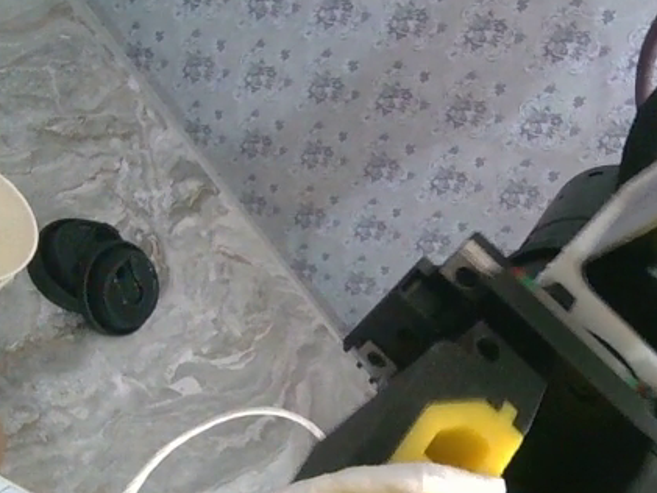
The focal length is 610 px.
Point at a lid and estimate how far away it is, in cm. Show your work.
Pixel: (122, 280)
Edges: (120, 241), (120, 334)
Size in the image = 334 - 241 = 93 px
Physical size ≈ 8.5 cm
Depth = focal length * physical size / size in the image = 610 * 8.5 / 93 = 55.8 cm
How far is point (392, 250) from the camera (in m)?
0.82
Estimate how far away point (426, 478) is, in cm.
9.2
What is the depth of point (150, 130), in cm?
71.0
